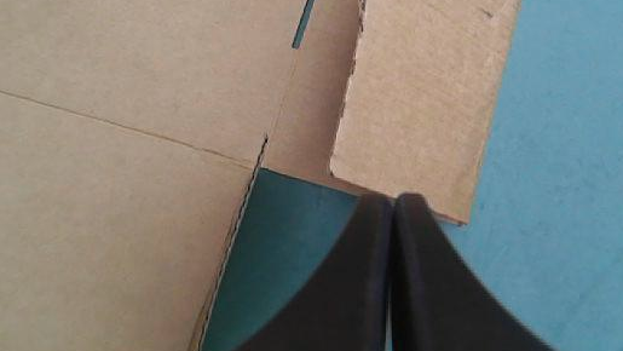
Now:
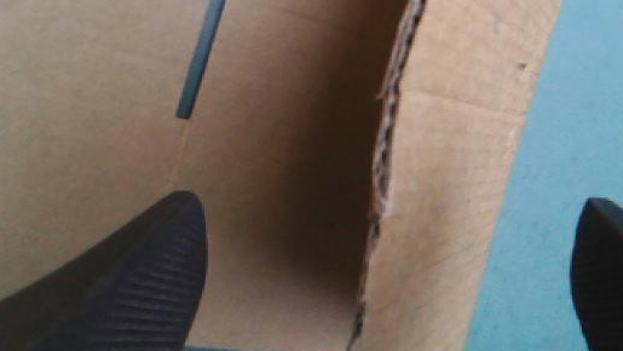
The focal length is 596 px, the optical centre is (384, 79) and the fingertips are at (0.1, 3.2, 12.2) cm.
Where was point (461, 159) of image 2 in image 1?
[430, 38]
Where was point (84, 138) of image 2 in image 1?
[247, 55]
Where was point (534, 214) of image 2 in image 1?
[521, 129]
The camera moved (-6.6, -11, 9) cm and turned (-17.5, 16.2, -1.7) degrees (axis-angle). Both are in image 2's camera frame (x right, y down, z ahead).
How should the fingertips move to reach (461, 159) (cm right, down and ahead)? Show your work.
Match in image 1: (430, 38)
Lens distortion: small
Corrected for the turn = (430, 38) rotated by (17.5, -16.2, 1.7) degrees = (260, -160)
Parallax in y = -160 - 159 = -319 px
Pixels from centre = -160 - 79 = -239 px
Depth = (focal length * move down - pixels from centre * move ahead) / parallax = (596 * (-11) - (-239) * 9) / (-319) = (-6556 - (-2151)) / (-319) = -4405 / (-319) = 13.8 cm
Right of the camera = (x - centre x) * depth / focal length = (461 - 384) * 13.8 / 596 = 1.8 cm
Down from the camera = (y - centre y) * depth / focal length = (159 - 79) * 13.8 / 596 = 1.9 cm
Offset = (right, down, depth) - fingertips = (1.8, 1.9, 13.8) - (0.1, 3.2, 12.2) = (1.7, -1.3, 1.6) cm
Is that point where the fingertips would close? no
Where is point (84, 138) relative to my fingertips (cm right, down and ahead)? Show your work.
Match in image 1: (247, 55)
Lens distortion: small
Corrected for the turn = (247, 55) rotated by (17.5, -16.2, 1.7) degrees = (37, -160)
Parallax in y = -160 - 138 = -298 px
Pixels from centre = -160 - 79 = -239 px
Depth = (focal length * move down - pixels from centre * move ahead) / parallax = (596 * (-11) - (-239) * 9) / (-298) = (-6556 - (-2151)) / (-298) = -4405 / (-298) = 14.8 cm
Right of the camera = (x - centre x) * depth / focal length = (84 - 384) * 14.8 / 596 = -7.4 cm
Down from the camera = (y - centre y) * depth / focal length = (138 - 79) * 14.8 / 596 = 1.5 cm
Offset = (right, down, depth) - fingertips = (-7.4, 1.5, 14.8) - (0.1, 3.2, 12.2) = (-7.5, -1.7, 2.6) cm
Is that point where the fingertips would close? no
